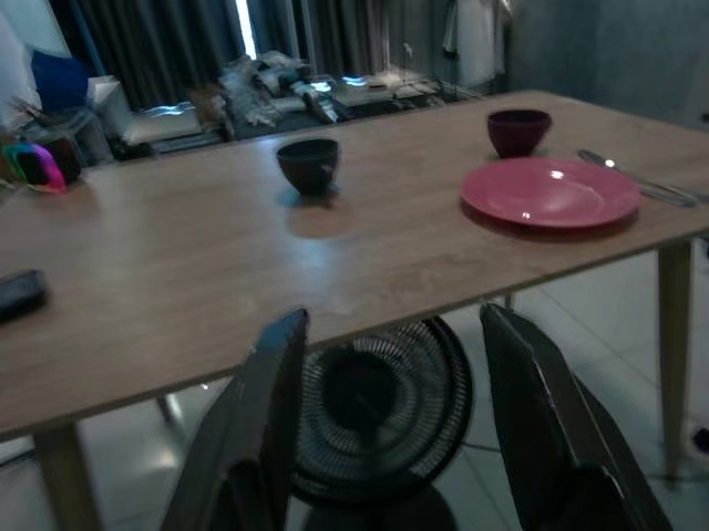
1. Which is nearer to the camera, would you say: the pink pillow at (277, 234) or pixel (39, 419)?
I can't see the pink pillow here.
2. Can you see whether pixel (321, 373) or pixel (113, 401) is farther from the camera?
pixel (321, 373)
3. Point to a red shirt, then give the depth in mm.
I can't answer that: there isn't a red shirt in the photo.
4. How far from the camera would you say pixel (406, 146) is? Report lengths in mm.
812 millimeters
